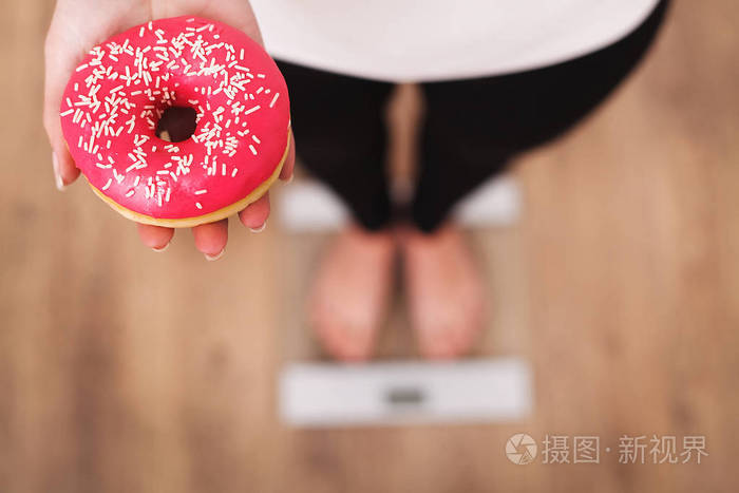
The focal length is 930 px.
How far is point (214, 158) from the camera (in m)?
0.62
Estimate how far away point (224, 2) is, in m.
0.65
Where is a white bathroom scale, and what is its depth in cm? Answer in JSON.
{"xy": [405, 393], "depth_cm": 110.2}
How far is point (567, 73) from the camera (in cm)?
66.0
